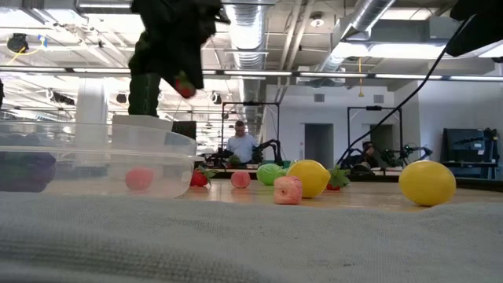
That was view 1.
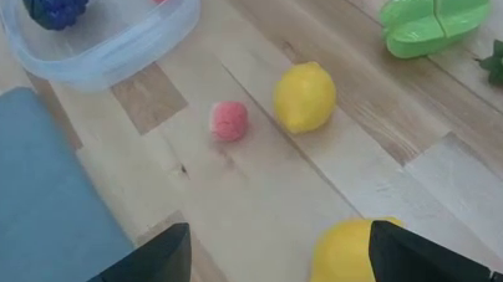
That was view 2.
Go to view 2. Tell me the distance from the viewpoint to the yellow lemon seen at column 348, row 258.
21.4 centimeters

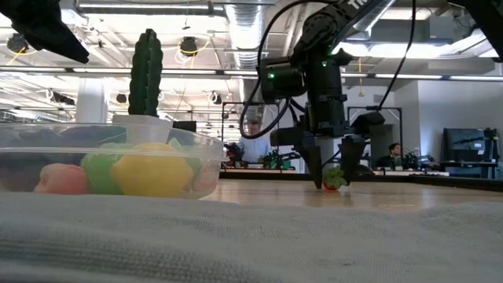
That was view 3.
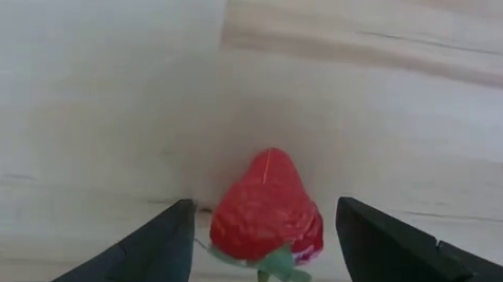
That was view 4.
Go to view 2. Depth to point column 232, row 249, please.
26.3 centimeters

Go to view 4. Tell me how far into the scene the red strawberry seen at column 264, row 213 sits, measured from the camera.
8.8 centimeters

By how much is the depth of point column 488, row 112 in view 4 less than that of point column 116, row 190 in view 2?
18.5 centimeters

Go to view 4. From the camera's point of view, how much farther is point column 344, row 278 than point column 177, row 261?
4.2 centimeters

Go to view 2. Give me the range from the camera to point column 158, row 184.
29.8 centimeters

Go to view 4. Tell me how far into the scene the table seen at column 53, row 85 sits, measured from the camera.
9.4 centimeters

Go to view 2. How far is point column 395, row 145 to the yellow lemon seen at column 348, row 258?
10.0 centimeters

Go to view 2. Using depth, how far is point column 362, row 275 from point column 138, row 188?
17.2 centimeters

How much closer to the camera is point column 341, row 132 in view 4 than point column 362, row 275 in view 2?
9.9 centimeters

